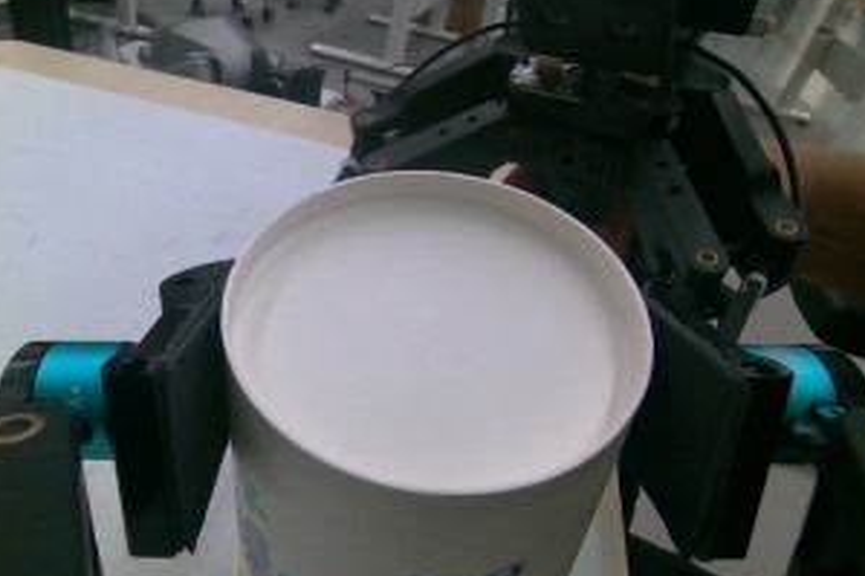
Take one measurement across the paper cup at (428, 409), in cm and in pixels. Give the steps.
Physical size: about 4.9 cm
Edge pixels: (234, 413), (636, 406)
Size in the image = sqrt((636 - 234)^2 + (413 - 406)^2) = 402 px
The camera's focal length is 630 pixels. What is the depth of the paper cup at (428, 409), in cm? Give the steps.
Distance from the camera = focal length * physical size / size in the image = 630 * 4.9 / 402 = 7.7 cm
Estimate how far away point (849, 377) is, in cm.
7.9
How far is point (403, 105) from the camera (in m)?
0.195
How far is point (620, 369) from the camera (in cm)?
8.0
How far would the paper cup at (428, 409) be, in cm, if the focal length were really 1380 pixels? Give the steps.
Distance from the camera = focal length * physical size / size in the image = 1380 * 4.9 / 402 = 16.8 cm
